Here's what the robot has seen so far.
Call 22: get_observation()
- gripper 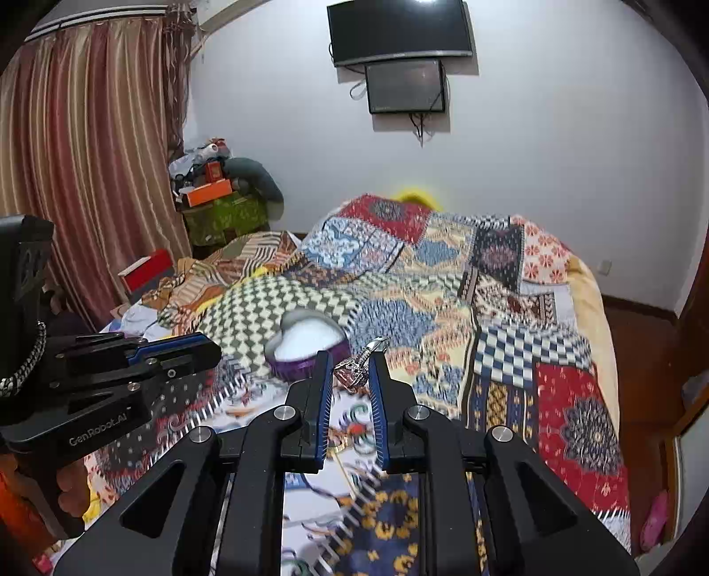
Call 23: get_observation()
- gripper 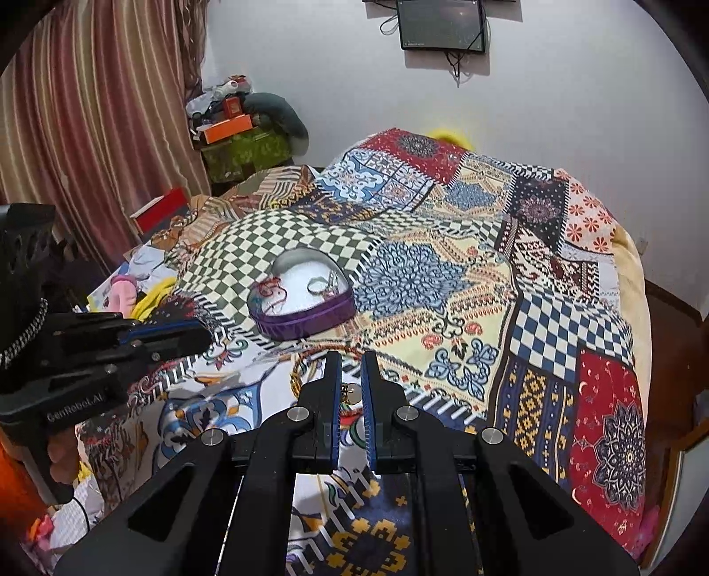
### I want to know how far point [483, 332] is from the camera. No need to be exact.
I'd say 8 in.

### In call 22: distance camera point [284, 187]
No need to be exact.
Somewhere near 68 in.

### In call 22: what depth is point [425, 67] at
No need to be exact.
It's roughly 37 in from the lens.

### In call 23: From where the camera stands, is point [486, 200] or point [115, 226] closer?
The closer one is point [486, 200].

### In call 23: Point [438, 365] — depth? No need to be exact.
About 7 in from the camera.

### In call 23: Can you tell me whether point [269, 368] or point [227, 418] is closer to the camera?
Point [227, 418] is closer.

